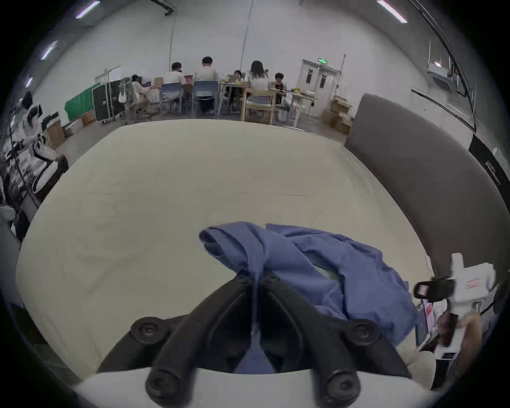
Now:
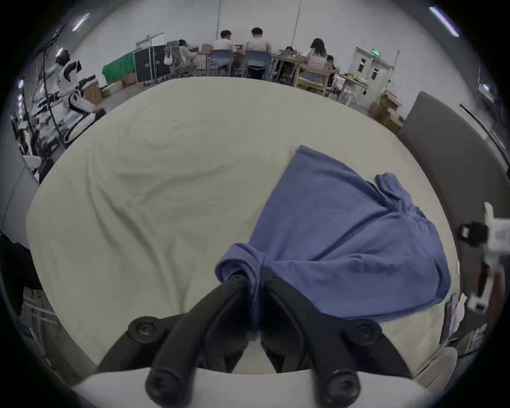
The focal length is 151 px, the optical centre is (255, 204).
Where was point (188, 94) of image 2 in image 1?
[130, 152]
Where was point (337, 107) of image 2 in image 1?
[275, 134]
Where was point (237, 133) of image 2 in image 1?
[163, 204]
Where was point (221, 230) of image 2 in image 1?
[154, 302]
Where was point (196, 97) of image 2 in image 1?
[135, 157]
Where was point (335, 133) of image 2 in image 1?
[262, 174]
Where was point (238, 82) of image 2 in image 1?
[178, 127]
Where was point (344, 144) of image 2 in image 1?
[270, 186]
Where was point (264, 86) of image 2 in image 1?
[202, 128]
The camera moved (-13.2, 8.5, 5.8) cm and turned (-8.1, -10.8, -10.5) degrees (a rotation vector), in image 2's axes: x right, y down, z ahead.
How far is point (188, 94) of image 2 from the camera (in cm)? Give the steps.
Same point in image 1: (130, 152)
Lens distortion: too large to triangulate
Estimated depth ≈ 55.8 cm
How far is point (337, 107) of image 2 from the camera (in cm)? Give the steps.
Same point in image 1: (275, 134)
Lens distortion: too large to triangulate
Estimated depth ≈ 73.1 cm
